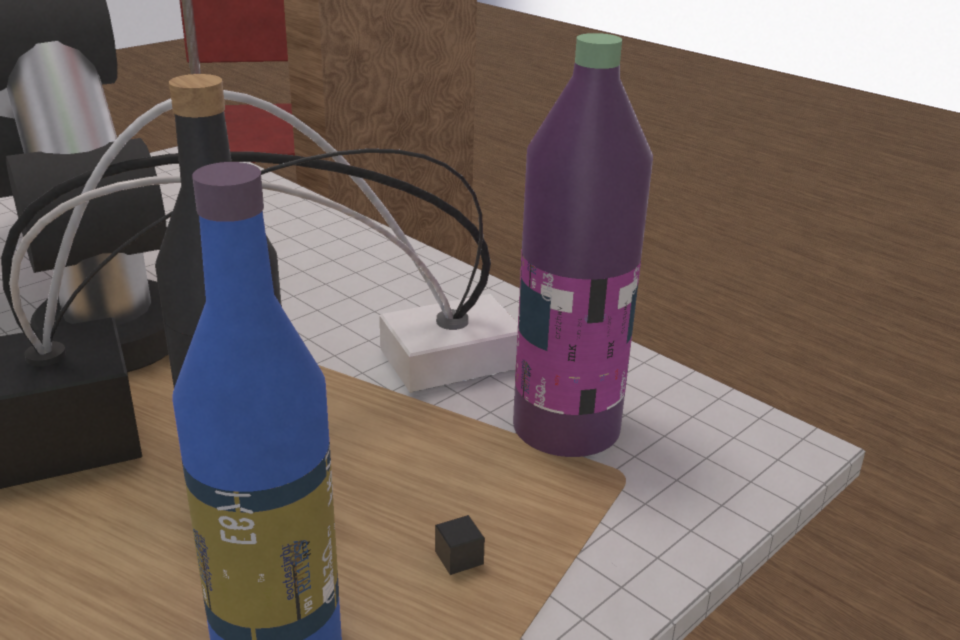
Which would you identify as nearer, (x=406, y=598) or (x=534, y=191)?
(x=406, y=598)

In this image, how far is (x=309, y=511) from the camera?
0.499 m

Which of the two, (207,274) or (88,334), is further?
(88,334)

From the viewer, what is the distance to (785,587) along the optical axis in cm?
179.8

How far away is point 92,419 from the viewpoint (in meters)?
0.703

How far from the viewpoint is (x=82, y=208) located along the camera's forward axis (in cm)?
66.4

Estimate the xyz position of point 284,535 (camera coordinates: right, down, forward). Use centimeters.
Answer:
(-10.0, 11.0, 49.4)

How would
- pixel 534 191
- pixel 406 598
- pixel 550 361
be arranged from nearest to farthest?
pixel 406 598 < pixel 534 191 < pixel 550 361

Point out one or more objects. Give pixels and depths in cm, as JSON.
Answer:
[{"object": "block", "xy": [459, 544], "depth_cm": 62.6}]

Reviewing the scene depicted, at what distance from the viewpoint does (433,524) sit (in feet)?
2.227

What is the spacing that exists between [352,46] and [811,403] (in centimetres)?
139.2

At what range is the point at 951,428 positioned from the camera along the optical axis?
7.418ft

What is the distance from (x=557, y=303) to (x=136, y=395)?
37.2 centimetres

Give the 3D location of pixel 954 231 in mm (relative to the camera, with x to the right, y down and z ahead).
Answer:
(1613, -301, 3277)

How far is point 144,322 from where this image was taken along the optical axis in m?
0.846

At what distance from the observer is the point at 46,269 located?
0.795 metres

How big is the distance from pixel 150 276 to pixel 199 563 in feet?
1.799

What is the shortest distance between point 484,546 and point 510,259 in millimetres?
2386
